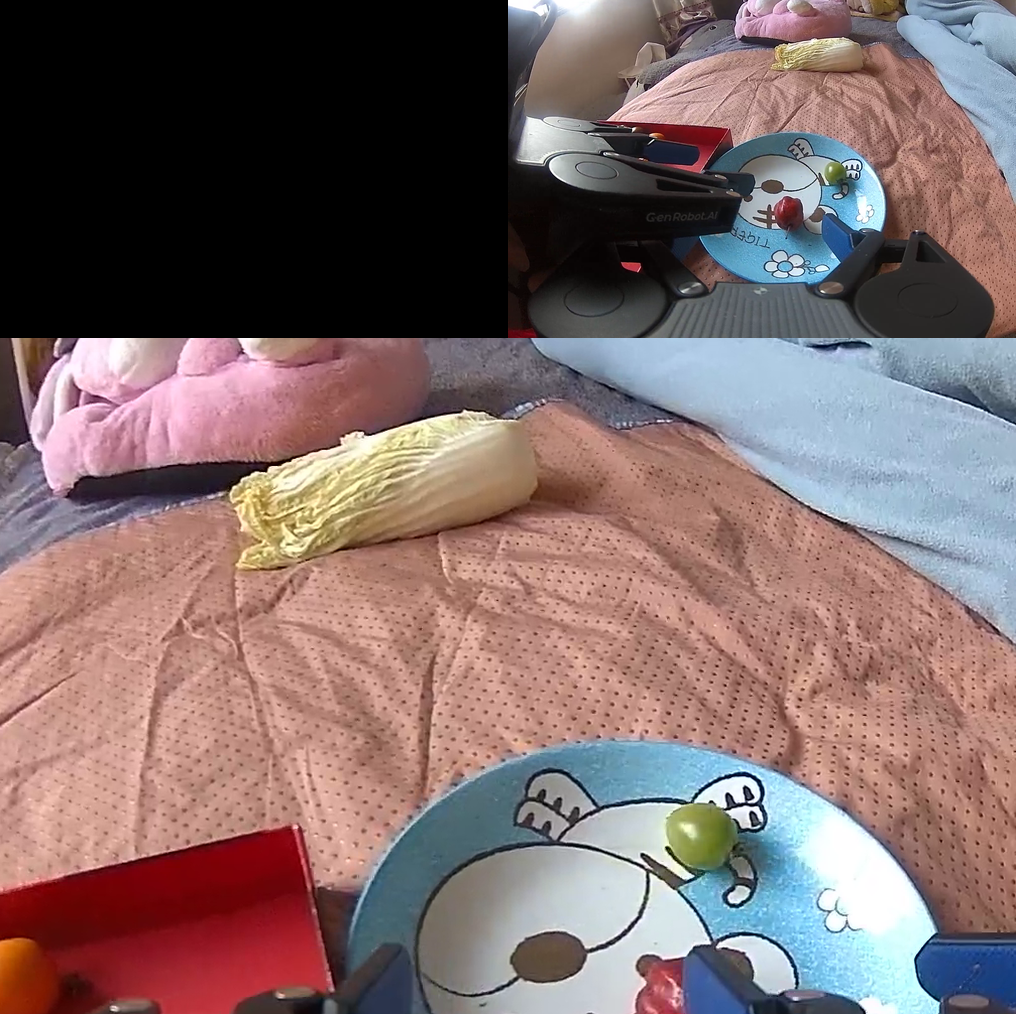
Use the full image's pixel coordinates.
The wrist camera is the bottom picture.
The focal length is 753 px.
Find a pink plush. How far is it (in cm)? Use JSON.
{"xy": [234, 381], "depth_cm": 48.7}
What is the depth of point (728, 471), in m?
0.556
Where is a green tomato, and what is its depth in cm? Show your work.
Position in the image: (700, 840)
Edges: (666, 837), (737, 837)
Span in the image = 737 - 666 = 71 px
Real span ≈ 2.8 cm
Distance = focal length × real span / span in the image = 753 × 2.8 / 71 = 29.7 cm
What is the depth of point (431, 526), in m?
0.472
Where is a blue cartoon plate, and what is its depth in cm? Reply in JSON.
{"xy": [860, 865], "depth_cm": 27.0}
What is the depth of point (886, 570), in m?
0.466
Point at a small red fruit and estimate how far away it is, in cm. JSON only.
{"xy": [663, 1000], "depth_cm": 22.3}
